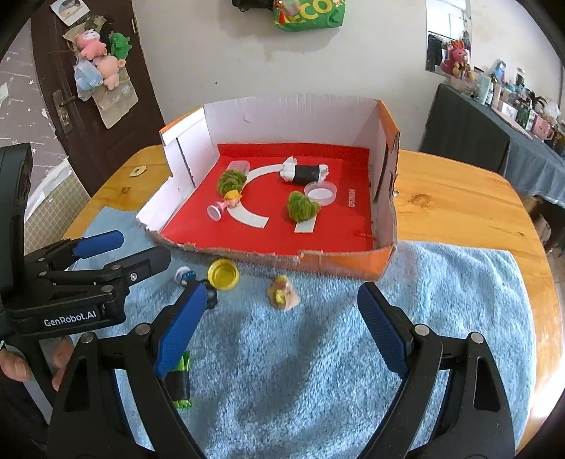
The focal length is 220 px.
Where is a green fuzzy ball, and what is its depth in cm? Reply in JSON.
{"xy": [301, 209], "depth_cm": 23.5}
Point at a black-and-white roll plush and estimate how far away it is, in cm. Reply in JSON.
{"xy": [293, 172], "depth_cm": 29.1}
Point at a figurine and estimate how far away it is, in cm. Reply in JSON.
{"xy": [281, 293], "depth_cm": 17.8}
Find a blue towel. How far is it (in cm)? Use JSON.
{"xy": [299, 383], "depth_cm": 13.7}
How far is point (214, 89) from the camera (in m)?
1.138
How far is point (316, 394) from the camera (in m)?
0.129
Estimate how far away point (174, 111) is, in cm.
129.6
